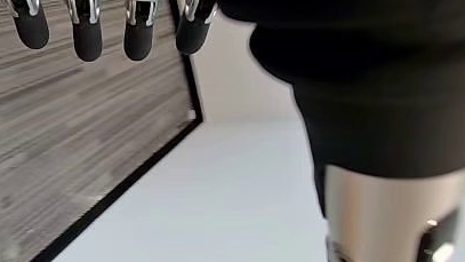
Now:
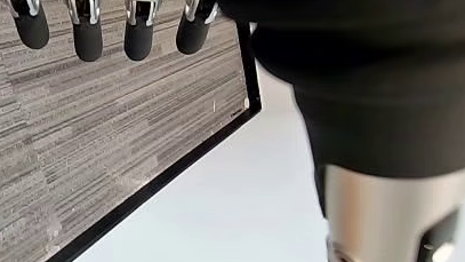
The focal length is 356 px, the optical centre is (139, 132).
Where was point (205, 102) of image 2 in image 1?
[152, 117]
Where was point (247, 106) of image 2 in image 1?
[193, 118]
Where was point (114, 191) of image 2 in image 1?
[70, 209]
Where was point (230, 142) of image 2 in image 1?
[177, 153]
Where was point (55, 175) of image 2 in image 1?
[10, 200]
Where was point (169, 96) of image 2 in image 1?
[119, 114]
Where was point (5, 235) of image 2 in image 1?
out of view
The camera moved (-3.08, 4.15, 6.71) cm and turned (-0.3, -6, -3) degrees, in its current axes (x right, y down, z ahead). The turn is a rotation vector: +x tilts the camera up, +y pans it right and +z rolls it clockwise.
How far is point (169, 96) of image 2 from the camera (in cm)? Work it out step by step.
In image 1: (119, 114)
Lens distortion: small
With the camera's turn undone = (119, 114) rotated by (0.3, 6, 3) degrees = (157, 112)
Parallax in y = 112 - 96 = 16 px
Pixels from centre = 112 - 132 = -20 px
Depth = (focal length × move down - pixels from centre × move ahead) / parallax = (356 × 4.15 - (-20) × 6.71) / 16 = (1477.4 - (-134.2)) / 16 = 1611.6 / 16 = 100.7 cm
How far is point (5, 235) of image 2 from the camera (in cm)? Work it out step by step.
In image 1: out of view, so can't triangulate
Estimated depth ≈ 69.0 cm
